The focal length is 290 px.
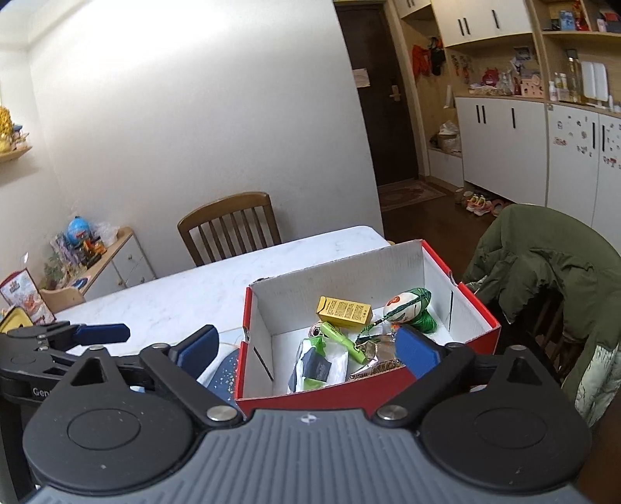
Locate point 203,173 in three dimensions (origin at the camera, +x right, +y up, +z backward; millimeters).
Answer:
(-493, 401, -1272)

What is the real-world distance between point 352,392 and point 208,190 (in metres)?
1.267

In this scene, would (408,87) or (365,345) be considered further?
(408,87)

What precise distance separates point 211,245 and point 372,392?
123.6cm

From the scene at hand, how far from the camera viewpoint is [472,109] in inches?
72.54

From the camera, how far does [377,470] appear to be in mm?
39

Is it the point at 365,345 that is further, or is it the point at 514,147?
the point at 514,147

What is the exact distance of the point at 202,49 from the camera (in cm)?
100.1

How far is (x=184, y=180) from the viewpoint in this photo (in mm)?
1267

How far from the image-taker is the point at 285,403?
24.9cm

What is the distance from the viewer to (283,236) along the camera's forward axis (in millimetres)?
1487

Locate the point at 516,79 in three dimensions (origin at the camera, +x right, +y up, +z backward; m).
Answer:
(1.612, 1.391, -1.489)

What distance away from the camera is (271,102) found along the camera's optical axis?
1182 mm

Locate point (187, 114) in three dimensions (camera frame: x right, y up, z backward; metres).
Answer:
(-0.553, 0.663, -1.133)

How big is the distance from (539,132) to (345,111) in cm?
130.3

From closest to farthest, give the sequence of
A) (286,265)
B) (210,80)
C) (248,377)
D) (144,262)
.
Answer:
(248,377)
(286,265)
(210,80)
(144,262)

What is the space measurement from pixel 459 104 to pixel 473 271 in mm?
1975

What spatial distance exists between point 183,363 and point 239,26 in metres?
1.433

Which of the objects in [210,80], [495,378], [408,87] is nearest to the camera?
[495,378]

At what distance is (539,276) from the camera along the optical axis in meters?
0.519

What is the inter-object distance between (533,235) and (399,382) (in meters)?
0.581

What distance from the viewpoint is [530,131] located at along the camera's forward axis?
1353 mm

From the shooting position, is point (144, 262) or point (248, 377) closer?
point (248, 377)
